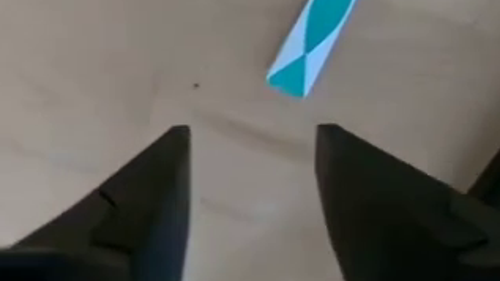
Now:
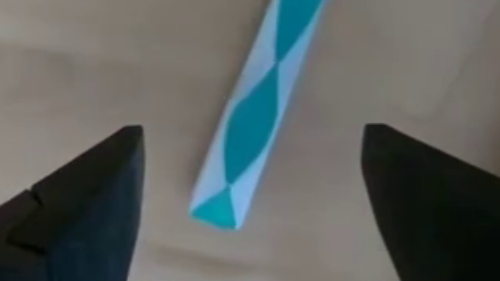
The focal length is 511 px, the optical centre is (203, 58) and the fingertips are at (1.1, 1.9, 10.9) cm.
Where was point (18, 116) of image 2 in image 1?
out of view
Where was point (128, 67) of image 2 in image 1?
out of view
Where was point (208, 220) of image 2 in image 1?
[282, 87]
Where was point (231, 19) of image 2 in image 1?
out of view
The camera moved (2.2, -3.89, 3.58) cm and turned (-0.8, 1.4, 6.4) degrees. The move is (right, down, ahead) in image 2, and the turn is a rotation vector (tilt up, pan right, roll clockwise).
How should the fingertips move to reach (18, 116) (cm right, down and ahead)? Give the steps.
Match in image 1: out of view, so can't triangulate
Depth ≈ 12.9 cm
Right of the camera = (x - centre x) · depth / focal length = (18 - 203) · 12.9 / 511 = -4.7 cm
Down from the camera = (y - centre y) · depth / focal length = (116 - 58) · 12.9 / 511 = 1.5 cm
From the fingertips = (right, down, depth) - fingertips = (-4.7, 1.5, 12.9) - (1.1, 1.9, 10.9) = (-5.8, -0.4, 2.0) cm
Between the fingers? no
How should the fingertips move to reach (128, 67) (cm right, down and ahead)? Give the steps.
Match in image 1: out of view, so can't triangulate
Depth ≈ 12.3 cm
Right of the camera = (x - centre x) · depth / focal length = (128 - 203) · 12.3 / 511 = -1.8 cm
Down from the camera = (y - centre y) · depth / focal length = (67 - 58) · 12.3 / 511 = 0.2 cm
From the fingertips = (right, down, depth) - fingertips = (-1.8, 0.2, 12.3) - (1.1, 1.9, 10.9) = (-2.9, -1.7, 1.4) cm
Between the fingers? no
